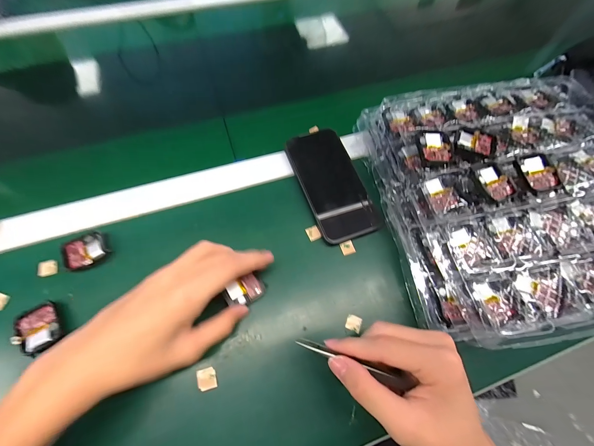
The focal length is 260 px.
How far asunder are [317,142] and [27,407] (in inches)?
14.25

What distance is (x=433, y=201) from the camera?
271mm

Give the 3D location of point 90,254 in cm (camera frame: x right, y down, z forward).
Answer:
(-23.0, 3.5, 28.8)

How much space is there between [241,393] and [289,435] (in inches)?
2.26

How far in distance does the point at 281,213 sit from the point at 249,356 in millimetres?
164

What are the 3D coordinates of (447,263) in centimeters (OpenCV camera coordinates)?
(14.2, 3.8, 24.4)

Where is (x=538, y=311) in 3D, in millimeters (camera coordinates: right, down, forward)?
(206, 76, 221)

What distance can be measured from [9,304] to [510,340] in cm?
48.0

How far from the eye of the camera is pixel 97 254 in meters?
0.29

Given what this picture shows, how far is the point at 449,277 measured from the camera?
244 mm

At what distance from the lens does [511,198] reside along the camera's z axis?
10.45 inches

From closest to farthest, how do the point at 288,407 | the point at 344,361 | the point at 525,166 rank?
the point at 344,361
the point at 288,407
the point at 525,166

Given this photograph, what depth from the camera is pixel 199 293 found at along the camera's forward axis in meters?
0.21

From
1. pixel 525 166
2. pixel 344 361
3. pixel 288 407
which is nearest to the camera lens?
pixel 344 361

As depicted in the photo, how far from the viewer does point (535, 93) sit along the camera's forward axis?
34.3cm

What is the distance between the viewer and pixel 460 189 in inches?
11.15

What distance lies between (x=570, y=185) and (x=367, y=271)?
0.23 meters

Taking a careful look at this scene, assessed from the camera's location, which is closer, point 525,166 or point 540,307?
point 540,307

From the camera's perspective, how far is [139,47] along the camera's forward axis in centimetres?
70.2

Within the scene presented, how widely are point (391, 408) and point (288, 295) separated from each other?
13.6 cm

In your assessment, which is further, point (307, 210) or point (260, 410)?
point (307, 210)

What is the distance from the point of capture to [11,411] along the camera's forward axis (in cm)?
17.2

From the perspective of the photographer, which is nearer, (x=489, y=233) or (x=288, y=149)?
(x=489, y=233)
